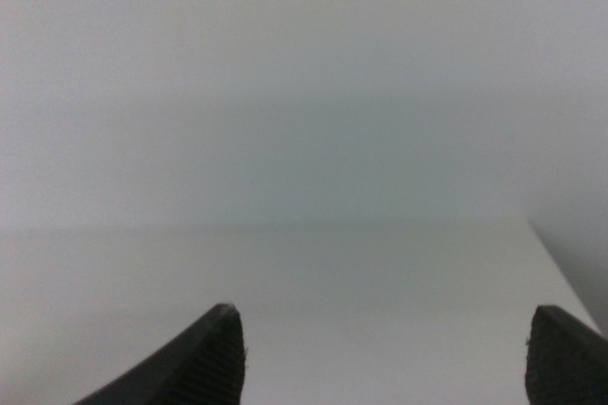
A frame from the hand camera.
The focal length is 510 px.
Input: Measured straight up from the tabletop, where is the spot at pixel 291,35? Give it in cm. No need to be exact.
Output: 25 centimetres
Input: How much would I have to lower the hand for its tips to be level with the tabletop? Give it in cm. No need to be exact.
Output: 23 centimetres
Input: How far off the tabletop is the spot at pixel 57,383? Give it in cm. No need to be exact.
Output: 0 centimetres
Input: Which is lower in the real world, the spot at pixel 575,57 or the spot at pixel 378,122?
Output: the spot at pixel 378,122
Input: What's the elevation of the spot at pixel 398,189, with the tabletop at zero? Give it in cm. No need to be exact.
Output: 6 centimetres
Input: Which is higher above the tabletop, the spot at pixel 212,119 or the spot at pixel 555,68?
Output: the spot at pixel 555,68
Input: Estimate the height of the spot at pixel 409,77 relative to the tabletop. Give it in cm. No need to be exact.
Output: 21 centimetres
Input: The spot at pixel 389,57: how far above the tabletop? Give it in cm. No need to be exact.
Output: 23 centimetres
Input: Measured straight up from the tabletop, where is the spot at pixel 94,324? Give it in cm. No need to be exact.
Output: 0 centimetres
